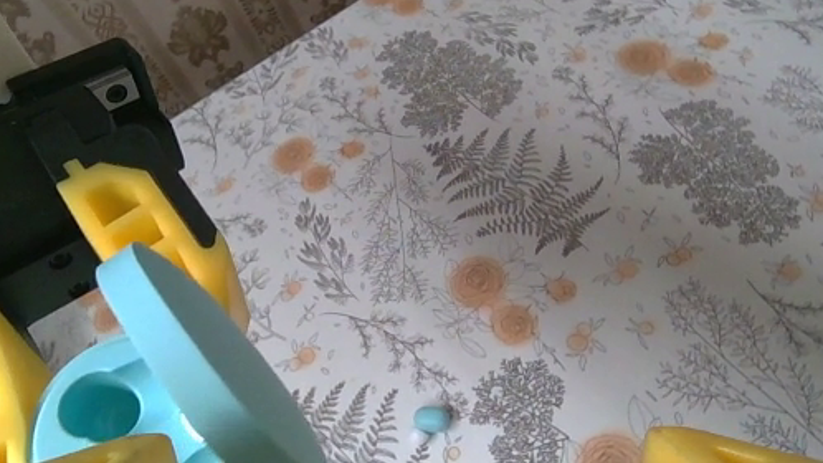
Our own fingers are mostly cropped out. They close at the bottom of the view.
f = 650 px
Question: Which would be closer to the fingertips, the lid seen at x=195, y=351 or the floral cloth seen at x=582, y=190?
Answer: lid

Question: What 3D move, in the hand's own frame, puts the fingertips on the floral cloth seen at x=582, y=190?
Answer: right 0.133 m, down 0.111 m, forward 0.361 m

